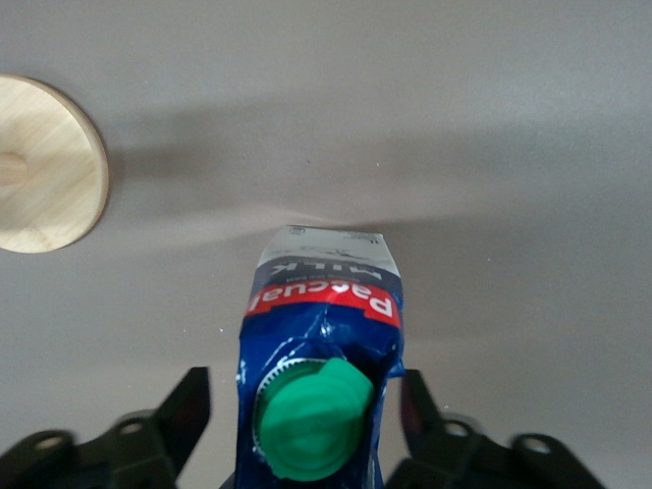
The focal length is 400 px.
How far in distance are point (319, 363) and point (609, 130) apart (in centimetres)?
27.8

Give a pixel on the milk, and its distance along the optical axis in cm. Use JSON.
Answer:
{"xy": [324, 306], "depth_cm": 12.4}

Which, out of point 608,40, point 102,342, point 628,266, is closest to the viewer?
point 608,40

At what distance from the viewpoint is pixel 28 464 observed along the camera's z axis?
94mm

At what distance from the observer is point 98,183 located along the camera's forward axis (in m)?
0.280

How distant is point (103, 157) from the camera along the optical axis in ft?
0.916

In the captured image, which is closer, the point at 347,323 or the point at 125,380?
the point at 347,323

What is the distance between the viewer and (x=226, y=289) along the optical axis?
0.306m

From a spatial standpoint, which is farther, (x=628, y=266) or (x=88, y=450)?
(x=628, y=266)

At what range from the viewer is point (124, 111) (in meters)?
0.276

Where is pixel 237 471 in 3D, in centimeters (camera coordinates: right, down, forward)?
(-2.8, 6.7, 11.8)

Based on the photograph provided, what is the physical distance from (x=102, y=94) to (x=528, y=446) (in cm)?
31.5

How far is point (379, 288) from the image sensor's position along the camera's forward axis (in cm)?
14.4

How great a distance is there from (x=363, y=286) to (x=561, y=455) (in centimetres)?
7.3

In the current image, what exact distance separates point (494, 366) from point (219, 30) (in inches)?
12.68

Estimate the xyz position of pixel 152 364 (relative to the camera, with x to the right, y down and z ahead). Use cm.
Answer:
(-14.6, 9.5, 32.3)

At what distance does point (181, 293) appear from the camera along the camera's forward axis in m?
0.308

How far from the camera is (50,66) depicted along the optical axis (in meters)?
0.270
